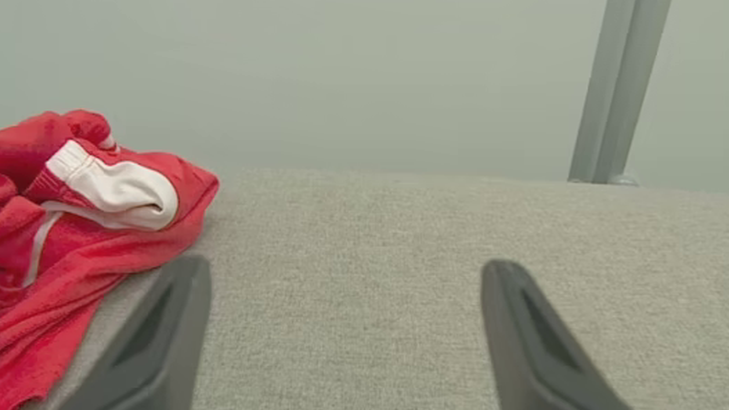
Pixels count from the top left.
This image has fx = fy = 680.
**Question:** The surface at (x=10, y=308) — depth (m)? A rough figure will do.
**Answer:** ~0.30 m

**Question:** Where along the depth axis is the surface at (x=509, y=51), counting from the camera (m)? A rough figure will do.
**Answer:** ~0.78 m

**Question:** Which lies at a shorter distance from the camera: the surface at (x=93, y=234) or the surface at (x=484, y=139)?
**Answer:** the surface at (x=93, y=234)

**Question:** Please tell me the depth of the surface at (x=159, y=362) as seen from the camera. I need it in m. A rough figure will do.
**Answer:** ~0.08 m

